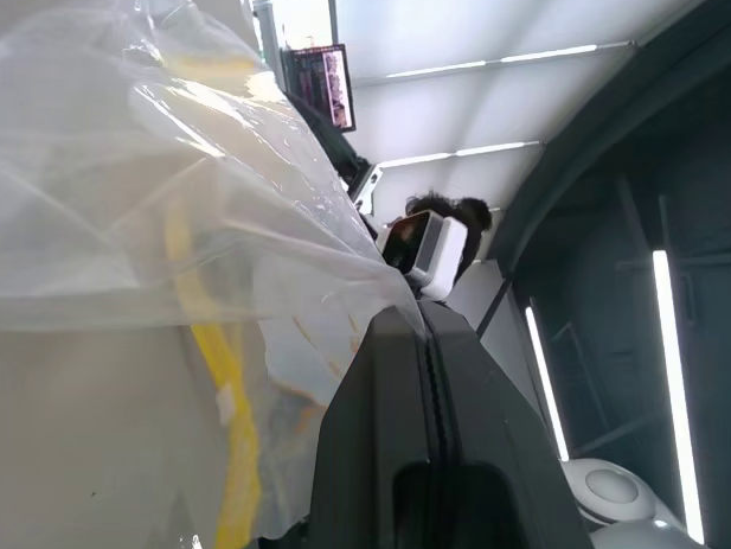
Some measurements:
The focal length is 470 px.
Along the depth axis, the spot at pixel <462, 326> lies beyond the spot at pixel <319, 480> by two centimetres.
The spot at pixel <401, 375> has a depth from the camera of seven centimetres.
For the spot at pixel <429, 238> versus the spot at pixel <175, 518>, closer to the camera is the spot at pixel <175, 518>.
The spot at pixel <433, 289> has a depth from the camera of twenty-four centimetres.
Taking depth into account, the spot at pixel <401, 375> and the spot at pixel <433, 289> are seventeen centimetres apart.
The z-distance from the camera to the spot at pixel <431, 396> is seven centimetres.
